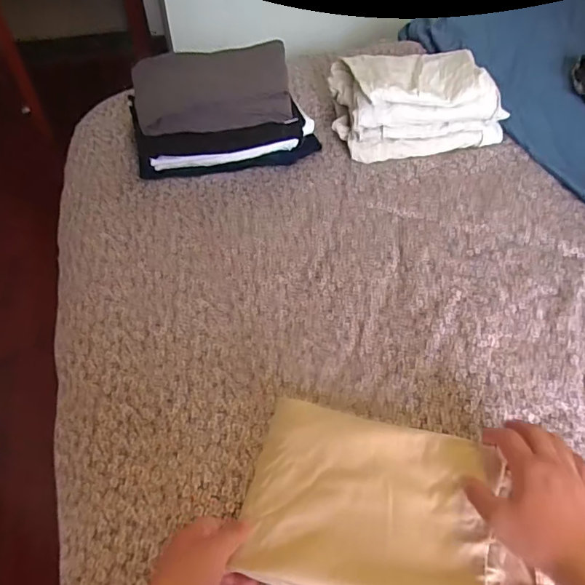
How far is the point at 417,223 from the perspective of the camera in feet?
2.48

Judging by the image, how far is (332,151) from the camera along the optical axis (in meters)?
0.88

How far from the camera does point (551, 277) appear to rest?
68.9cm

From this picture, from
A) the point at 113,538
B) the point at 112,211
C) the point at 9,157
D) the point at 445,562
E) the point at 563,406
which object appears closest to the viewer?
the point at 445,562

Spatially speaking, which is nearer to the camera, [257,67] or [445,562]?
[445,562]

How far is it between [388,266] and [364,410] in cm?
22.9

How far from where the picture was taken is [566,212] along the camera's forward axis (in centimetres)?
77.0

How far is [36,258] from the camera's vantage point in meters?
1.47

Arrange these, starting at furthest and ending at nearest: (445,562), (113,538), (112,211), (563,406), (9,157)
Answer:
(9,157)
(112,211)
(563,406)
(113,538)
(445,562)

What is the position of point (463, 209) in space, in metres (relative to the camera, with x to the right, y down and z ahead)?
(0.270, -0.130, 0.769)

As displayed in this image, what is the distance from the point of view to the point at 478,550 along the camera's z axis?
441mm

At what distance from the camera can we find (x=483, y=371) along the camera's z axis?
0.59 meters

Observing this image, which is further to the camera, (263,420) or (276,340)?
(276,340)

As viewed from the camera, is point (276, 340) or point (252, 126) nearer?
point (276, 340)

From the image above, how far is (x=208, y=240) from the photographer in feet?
2.39

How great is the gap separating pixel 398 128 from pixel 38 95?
1.31 metres

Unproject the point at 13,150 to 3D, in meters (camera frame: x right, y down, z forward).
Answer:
(-1.008, -0.514, 1.762)

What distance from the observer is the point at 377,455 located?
1.584 ft

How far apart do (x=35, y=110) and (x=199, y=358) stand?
145.1cm

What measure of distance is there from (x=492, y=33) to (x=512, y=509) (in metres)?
1.03

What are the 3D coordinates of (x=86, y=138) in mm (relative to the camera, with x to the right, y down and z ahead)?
(-390, -291, 921)

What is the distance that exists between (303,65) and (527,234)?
24.62 inches

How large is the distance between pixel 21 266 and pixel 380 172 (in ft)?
3.75
